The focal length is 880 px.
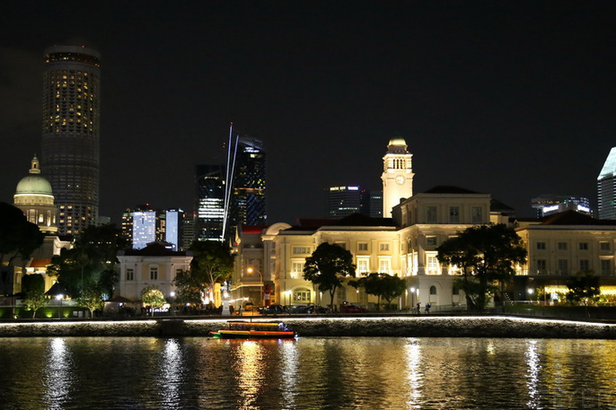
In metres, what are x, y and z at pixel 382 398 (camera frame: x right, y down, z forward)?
(3.78, 9.78, 44.47)

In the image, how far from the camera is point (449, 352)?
72.6 meters

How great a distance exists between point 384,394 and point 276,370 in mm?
13626

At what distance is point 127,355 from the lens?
69.8 m

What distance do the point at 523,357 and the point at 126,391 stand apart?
32.5 metres

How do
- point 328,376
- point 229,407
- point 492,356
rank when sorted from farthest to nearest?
1. point 492,356
2. point 328,376
3. point 229,407

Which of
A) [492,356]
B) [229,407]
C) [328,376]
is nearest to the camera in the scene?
[229,407]

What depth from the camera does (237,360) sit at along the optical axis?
6627 cm

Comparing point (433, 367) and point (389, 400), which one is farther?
point (433, 367)

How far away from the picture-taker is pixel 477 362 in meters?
62.8

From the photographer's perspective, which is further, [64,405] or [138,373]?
[138,373]

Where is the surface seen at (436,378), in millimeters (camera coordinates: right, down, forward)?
(7753, 10434, 53169)

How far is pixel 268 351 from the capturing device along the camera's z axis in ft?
247

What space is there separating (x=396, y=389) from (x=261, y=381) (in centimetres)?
876

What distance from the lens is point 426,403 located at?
42836 mm

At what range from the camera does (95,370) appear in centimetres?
5797

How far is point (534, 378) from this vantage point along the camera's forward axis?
5322cm

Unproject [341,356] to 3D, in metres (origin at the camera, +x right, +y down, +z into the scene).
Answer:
(2.60, 11.73, 68.18)

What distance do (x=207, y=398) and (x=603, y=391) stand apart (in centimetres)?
2098

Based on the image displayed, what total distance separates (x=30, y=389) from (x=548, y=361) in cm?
3593

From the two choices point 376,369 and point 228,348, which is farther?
point 228,348

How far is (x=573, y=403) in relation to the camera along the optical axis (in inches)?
1701

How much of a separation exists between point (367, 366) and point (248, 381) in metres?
10.9
